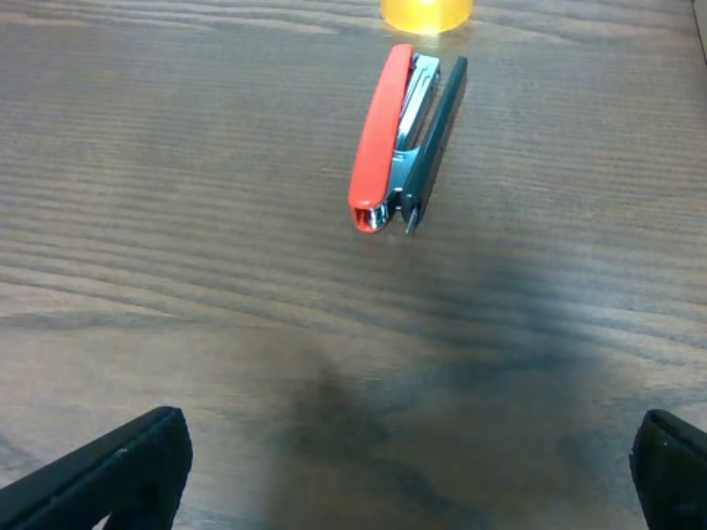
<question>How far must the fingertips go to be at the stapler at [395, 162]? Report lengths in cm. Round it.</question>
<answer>13 centimetres from the fingertips.</answer>
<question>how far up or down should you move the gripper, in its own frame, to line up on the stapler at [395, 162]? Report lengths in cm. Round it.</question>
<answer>Move 2 centimetres up.</answer>
